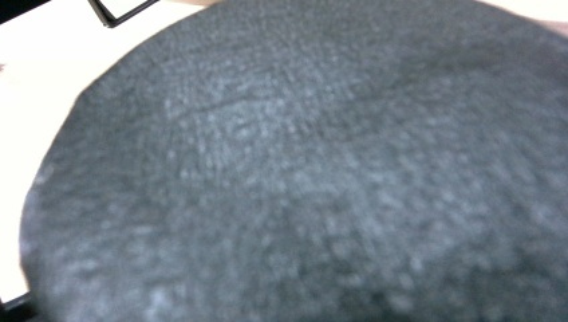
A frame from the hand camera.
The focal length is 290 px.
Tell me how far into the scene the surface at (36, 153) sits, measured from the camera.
20.2 centimeters
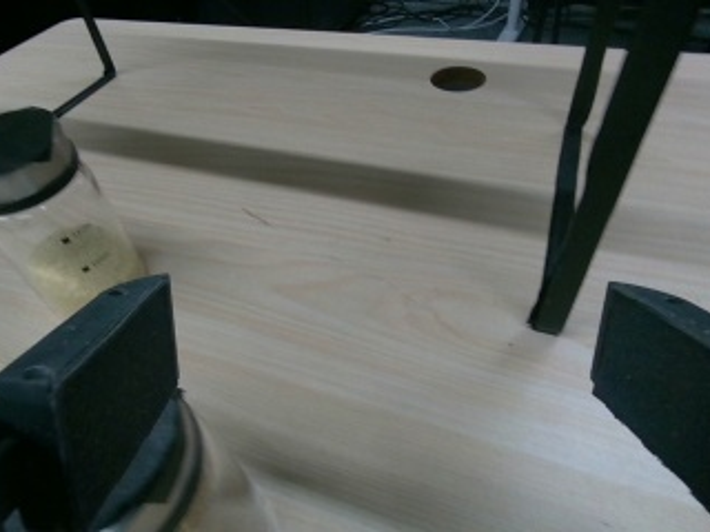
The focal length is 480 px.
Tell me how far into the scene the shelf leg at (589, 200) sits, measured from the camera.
18.9 centimeters
